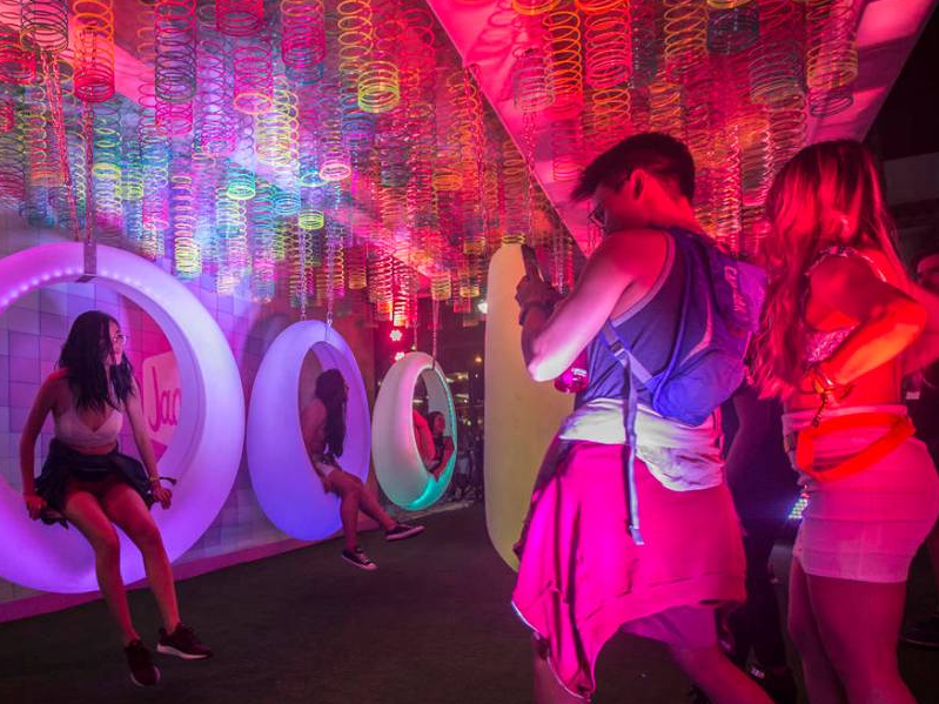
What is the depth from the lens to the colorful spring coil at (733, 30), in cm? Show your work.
Edge pixels: (707, 29), (759, 29)
Actual span across the line of sight ≈ 20.1 cm
Span in pixels = 759 − 707 = 52 px
Focal length ≈ 650 px
Depth = focal length × actual span ÷ span in pixels = 650 × 20.1 ÷ 52 = 251.3 cm
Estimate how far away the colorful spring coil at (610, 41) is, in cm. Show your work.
Edge pixels: (607, 10), (609, 89)
Actual span across the line of sight ≈ 30.0 cm
Span in pixels = √((609 − 607)² + (89 − 10)²) = 79 px
Depth = focal length × actual span ÷ span in pixels = 650 × 30.0 ÷ 79 = 246.8 cm
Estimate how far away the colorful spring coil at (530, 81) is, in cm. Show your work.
Edge pixels: (528, 47), (535, 115)
Actual span across the line of sight ≈ 29.0 cm
Span in pixels = √((535 − 528)² + (115 − 47)²) = 68 px
Depth = focal length × actual span ÷ span in pixels = 650 × 29.0 ÷ 68 = 277.2 cm
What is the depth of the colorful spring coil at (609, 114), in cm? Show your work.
Edge pixels: (595, 88), (595, 156)
Actual span across the line of sight ≈ 33.4 cm
Span in pixels = 156 − 88 = 68 px
Depth = focal length × actual span ÷ span in pixels = 650 × 33.4 ÷ 68 = 319.3 cm
